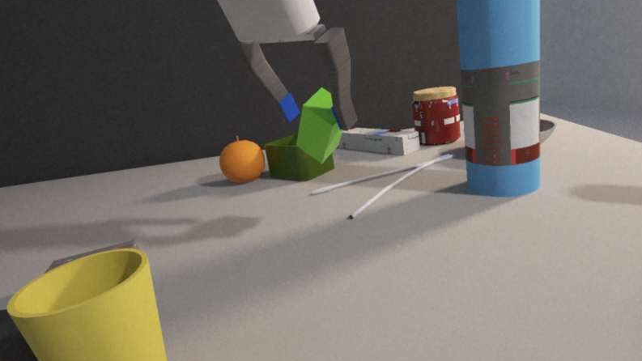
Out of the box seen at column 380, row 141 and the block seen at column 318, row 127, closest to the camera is the block.
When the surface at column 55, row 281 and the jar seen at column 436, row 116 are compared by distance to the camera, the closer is the surface at column 55, row 281.
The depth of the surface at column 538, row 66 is 440 millimeters.
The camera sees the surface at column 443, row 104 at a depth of 728 millimeters.
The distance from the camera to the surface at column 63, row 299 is 239 millimeters.
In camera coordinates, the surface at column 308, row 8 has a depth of 300 millimeters.
